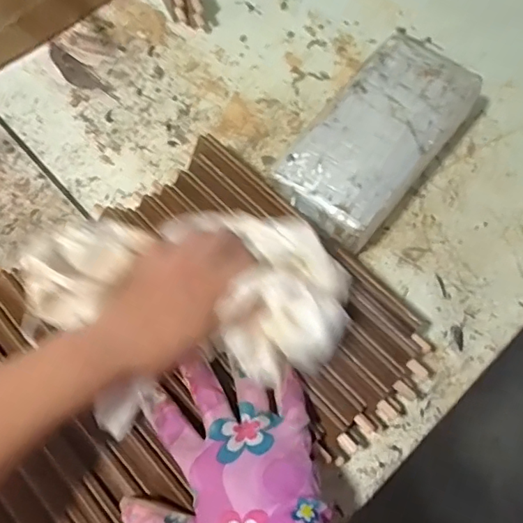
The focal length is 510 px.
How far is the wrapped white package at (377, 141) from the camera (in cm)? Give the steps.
Edges: (440, 52), (306, 217)
True size ≈ 20.2 cm
Apparent size = √((440 - 306)² + (217 - 52)²) = 213 px
Depth = focal length · true size / apparent size = 510 · 20.2 / 213 = 48.4 cm
